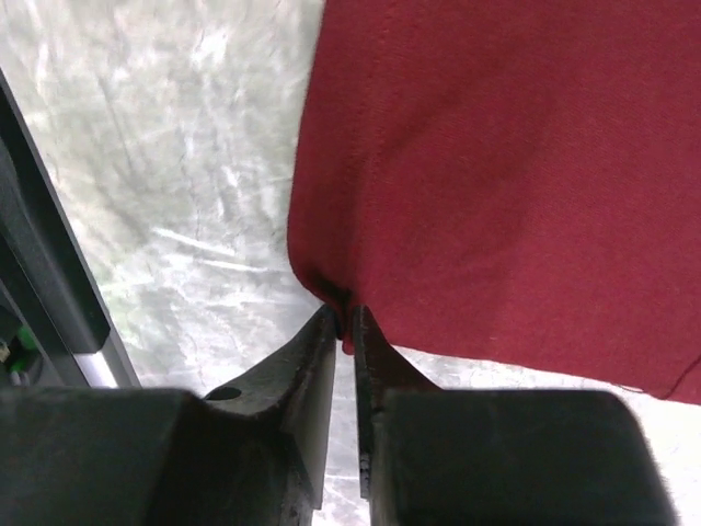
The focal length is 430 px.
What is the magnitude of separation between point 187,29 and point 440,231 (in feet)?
0.280

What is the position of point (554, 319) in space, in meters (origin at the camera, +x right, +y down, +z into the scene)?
(0.074, 0.022, 0.161)

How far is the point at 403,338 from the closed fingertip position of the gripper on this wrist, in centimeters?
2.8

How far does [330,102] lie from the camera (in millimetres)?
107

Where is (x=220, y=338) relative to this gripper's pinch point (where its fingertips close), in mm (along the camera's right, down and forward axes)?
(-46, 10, 9)

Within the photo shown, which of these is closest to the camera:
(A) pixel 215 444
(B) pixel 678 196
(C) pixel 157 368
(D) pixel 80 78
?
(A) pixel 215 444

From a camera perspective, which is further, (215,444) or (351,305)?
(351,305)

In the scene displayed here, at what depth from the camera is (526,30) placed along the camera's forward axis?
9.9cm

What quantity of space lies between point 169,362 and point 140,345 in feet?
0.042

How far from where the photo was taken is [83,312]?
5.69 inches

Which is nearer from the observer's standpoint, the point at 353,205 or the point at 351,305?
the point at 353,205

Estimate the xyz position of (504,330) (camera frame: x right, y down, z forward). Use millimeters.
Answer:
(55, 26, 162)

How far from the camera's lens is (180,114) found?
0.350 ft

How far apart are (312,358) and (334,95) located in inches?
2.50

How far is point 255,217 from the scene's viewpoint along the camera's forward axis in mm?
126

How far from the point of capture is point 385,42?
0.099m

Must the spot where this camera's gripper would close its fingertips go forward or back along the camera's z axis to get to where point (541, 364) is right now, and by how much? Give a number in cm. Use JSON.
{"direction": "forward", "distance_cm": 2.8}

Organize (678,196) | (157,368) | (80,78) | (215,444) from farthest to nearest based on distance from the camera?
1. (157,368)
2. (678,196)
3. (80,78)
4. (215,444)

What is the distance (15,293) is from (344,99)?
0.380 feet

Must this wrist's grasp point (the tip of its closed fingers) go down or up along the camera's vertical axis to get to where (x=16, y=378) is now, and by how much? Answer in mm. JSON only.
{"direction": "down", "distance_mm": 20}

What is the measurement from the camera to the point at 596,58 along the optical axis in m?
0.104

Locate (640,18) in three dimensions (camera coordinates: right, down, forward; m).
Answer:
(0.065, -0.056, 0.098)

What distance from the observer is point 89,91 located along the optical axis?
4.02 inches

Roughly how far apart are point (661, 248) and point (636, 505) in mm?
143

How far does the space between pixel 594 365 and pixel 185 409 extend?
18.6cm

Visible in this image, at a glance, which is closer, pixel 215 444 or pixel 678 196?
pixel 215 444

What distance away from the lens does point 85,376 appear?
0.168m
